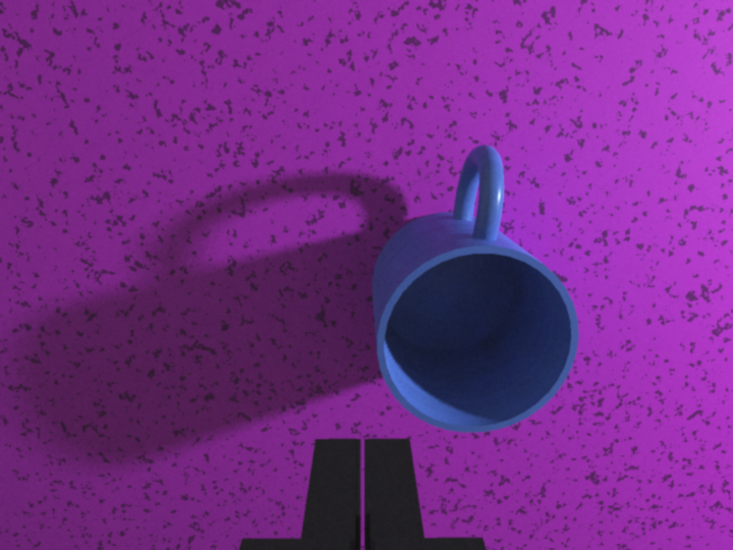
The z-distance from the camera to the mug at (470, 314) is 288mm.
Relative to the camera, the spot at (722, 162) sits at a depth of 271mm.
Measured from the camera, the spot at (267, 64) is 255mm away.
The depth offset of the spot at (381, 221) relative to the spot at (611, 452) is -42mm.
